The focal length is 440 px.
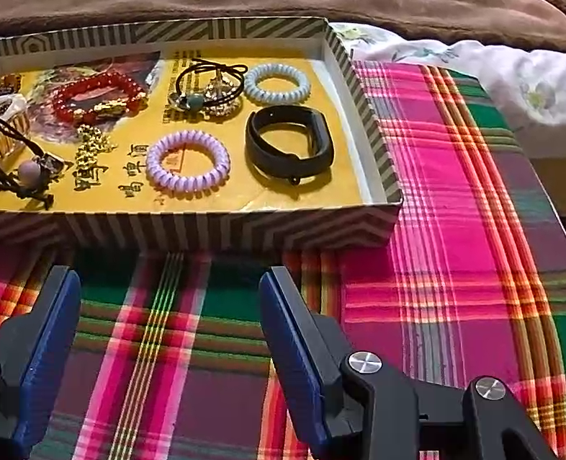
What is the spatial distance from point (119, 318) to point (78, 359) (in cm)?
3.0

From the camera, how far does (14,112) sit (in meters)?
0.25

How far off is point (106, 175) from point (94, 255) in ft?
0.20

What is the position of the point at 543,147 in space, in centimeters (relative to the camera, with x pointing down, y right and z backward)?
(-9.8, 38.5, -55.4)

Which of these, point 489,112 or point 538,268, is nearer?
point 538,268

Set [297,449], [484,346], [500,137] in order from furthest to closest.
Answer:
[500,137]
[484,346]
[297,449]

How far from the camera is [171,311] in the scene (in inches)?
8.34

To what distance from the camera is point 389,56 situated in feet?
1.64

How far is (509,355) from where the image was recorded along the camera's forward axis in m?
0.21

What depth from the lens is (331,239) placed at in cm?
23.5

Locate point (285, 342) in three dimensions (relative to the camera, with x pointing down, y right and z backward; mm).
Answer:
(26, 1, -101)

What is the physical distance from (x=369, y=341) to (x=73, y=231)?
16.0cm

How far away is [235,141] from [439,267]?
0.16m

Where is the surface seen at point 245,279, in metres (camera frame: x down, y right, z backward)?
(0.025, -0.019, -0.229)

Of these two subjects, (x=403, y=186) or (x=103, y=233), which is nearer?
(x=103, y=233)

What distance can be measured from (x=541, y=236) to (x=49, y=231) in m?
0.30

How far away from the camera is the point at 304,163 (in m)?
0.26

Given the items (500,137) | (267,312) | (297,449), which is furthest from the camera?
(500,137)

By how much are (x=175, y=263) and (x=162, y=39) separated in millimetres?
238

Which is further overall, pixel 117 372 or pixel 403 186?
pixel 403 186

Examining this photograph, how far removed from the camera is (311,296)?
8.83 inches

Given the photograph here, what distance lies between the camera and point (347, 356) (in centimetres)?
8.9

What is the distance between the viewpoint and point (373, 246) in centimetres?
24.5
